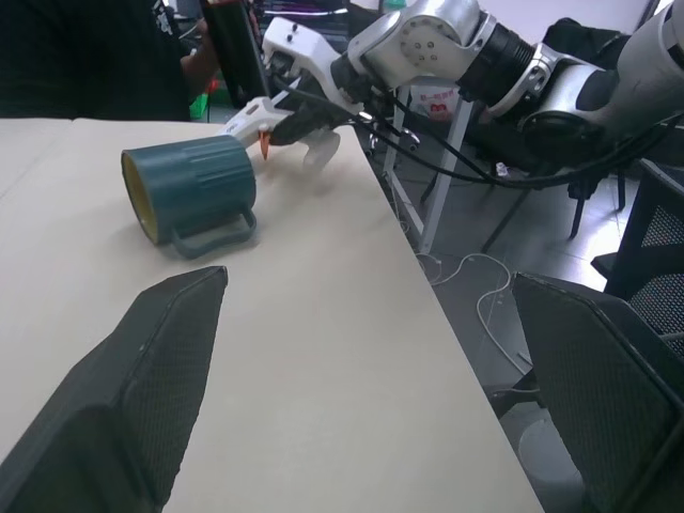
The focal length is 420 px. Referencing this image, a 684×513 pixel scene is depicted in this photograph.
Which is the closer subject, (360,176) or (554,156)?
(554,156)

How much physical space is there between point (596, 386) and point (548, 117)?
338 millimetres

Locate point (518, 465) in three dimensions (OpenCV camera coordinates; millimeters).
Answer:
(110, 129, 257)

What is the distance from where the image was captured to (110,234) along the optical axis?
0.417m

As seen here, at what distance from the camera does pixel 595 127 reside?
33.6cm

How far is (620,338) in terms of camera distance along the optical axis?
6.7 cm

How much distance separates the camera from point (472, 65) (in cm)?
35.8

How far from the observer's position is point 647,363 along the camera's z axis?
0.062 meters

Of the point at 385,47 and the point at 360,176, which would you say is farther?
the point at 360,176

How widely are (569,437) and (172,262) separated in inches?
14.67

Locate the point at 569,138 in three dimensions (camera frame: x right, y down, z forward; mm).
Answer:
(190, -100, 347)

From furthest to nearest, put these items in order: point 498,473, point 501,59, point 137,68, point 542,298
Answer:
1. point 137,68
2. point 501,59
3. point 498,473
4. point 542,298

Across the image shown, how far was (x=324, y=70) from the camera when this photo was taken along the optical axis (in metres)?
0.415

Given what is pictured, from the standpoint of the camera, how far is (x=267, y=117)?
1.480 feet

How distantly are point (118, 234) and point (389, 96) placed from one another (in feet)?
1.002

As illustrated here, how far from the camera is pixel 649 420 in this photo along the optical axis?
0.060 m

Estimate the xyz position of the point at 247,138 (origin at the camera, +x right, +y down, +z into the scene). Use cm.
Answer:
(-10.3, -13.2, 46.1)

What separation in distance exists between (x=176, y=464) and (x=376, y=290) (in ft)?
1.018

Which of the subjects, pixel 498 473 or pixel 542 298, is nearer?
pixel 542 298

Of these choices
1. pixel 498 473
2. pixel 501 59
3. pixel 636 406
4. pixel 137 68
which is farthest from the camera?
pixel 137 68

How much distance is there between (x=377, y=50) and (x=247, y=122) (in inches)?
6.26

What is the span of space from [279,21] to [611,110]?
1.042 feet

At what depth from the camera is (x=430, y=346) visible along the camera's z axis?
32.9 cm
